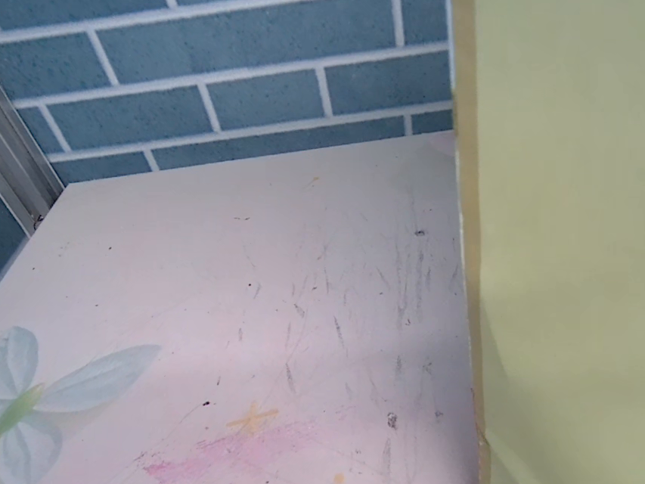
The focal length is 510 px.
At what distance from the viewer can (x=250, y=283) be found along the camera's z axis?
12.28 inches

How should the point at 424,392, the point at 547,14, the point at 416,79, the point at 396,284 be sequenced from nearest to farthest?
the point at 547,14, the point at 424,392, the point at 396,284, the point at 416,79

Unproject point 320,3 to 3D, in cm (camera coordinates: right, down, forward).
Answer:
(0.4, -14.5, 38.5)

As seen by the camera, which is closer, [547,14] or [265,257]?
[547,14]

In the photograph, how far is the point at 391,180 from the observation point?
1.226ft

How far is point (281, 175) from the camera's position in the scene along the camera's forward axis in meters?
0.41

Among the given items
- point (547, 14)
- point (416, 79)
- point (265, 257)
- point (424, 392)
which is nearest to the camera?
point (547, 14)

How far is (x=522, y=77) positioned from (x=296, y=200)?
0.30 metres

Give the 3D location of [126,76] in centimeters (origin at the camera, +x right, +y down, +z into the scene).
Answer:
(-13.3, -10.3, 42.6)

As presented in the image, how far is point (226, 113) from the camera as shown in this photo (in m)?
0.43

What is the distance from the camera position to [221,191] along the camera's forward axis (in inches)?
16.03

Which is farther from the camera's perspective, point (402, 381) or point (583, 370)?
point (402, 381)

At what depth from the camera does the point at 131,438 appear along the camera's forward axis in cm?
24.1

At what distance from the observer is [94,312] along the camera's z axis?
32.4 centimetres

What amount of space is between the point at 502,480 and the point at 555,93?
4.19 inches

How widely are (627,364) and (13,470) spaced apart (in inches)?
10.32

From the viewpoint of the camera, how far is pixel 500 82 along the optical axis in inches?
3.33

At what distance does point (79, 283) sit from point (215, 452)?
0.17 meters

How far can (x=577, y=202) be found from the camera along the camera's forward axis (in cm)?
8.3

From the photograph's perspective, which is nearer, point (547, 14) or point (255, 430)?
point (547, 14)

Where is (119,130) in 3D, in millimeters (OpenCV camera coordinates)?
(-149, -73, 452)

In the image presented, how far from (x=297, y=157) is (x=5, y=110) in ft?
0.68

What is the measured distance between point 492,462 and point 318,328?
0.14m
